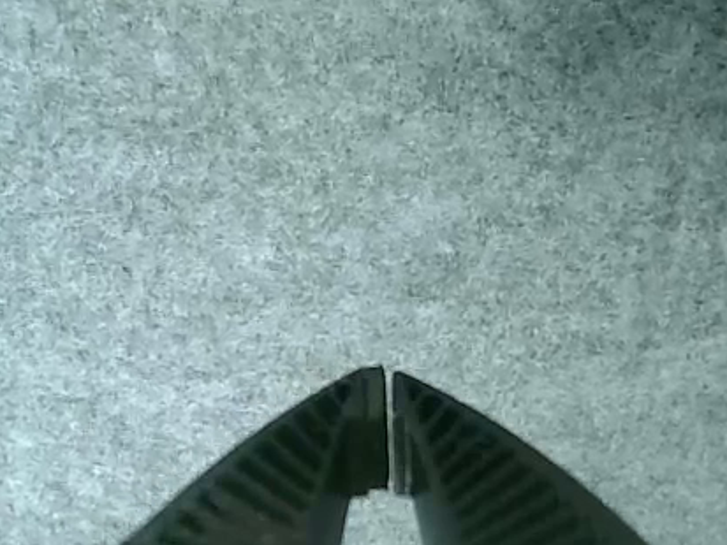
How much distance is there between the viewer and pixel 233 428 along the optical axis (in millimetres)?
242

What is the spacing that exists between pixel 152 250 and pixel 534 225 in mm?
106

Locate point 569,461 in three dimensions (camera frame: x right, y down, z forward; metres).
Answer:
(0.060, 0.056, 0.230)

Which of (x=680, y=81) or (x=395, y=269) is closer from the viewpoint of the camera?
(x=680, y=81)

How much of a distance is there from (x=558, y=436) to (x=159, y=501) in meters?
0.12

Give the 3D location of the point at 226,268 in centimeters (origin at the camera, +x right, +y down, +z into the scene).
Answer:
(-3.8, -0.1, 22.6)

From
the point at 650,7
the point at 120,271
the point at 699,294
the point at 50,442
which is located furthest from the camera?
the point at 50,442

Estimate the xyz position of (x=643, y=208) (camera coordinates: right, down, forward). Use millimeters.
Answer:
(74, -17, 205)

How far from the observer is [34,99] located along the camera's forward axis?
0.22m

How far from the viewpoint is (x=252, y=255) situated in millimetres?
224

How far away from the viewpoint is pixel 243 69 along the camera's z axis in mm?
209

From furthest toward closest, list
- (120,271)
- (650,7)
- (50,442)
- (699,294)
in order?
(50,442) → (120,271) → (699,294) → (650,7)

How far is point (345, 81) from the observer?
8.10 inches

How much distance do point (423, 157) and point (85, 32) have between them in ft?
0.30

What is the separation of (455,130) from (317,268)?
0.177ft

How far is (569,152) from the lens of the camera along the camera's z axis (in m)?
0.20

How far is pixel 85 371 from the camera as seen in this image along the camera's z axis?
24.3cm

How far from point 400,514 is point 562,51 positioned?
14.3cm

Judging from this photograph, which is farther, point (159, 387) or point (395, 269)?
point (159, 387)

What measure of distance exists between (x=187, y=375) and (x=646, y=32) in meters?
0.16

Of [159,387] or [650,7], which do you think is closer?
[650,7]

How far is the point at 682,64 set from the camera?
19.2cm

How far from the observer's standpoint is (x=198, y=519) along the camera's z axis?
98 millimetres
